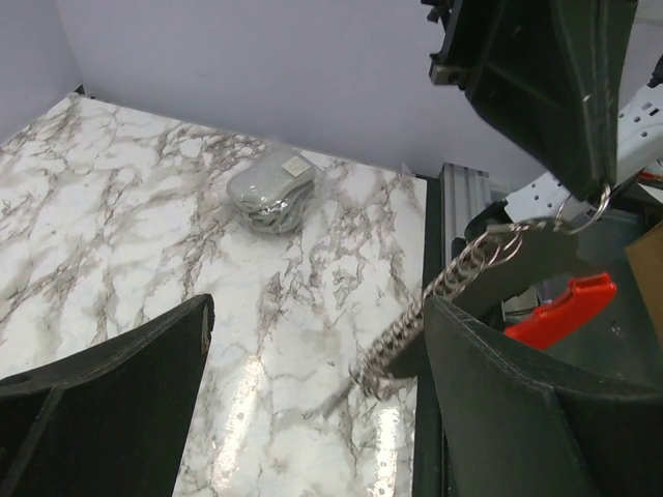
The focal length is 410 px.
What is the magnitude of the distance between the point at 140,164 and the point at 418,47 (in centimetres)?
49.5

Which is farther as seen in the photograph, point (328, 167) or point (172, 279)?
point (328, 167)

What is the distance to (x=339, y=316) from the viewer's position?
544 millimetres

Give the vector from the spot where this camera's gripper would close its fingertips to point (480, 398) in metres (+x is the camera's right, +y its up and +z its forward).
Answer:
(0.041, -0.015, -0.055)

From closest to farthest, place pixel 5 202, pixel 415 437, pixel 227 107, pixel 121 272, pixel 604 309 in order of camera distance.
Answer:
pixel 415 437 → pixel 121 272 → pixel 5 202 → pixel 604 309 → pixel 227 107

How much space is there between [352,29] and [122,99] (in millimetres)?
497

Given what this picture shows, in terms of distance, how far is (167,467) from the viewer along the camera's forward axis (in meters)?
0.110

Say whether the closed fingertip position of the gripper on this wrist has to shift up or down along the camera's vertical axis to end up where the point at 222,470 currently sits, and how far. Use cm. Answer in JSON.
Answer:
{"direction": "down", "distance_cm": 19.9}

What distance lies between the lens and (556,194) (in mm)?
452

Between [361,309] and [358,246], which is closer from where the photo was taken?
[361,309]

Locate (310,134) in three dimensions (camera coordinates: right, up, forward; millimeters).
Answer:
(-48, 236, 802)

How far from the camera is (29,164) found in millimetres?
634

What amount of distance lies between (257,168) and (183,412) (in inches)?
21.20

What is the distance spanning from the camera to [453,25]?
19.7 centimetres

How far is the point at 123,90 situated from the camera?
80.6 centimetres

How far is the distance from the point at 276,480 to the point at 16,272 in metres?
0.413

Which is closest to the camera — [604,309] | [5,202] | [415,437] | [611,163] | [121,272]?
[611,163]

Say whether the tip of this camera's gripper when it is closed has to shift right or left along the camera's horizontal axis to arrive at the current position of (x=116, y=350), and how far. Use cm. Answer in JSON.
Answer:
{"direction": "left", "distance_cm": 4.4}

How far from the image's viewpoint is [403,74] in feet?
2.248

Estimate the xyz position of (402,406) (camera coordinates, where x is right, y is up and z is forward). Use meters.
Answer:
(0.080, -0.180, 0.476)

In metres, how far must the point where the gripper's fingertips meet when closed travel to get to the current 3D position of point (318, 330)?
0.383

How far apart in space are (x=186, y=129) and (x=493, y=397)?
781mm

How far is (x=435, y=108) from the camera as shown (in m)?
0.720

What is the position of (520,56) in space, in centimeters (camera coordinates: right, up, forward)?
(8.6, 9.1, 18.5)

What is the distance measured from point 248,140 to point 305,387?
19.21 inches

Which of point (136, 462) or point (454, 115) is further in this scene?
point (454, 115)

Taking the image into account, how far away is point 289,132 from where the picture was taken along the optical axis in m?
0.808
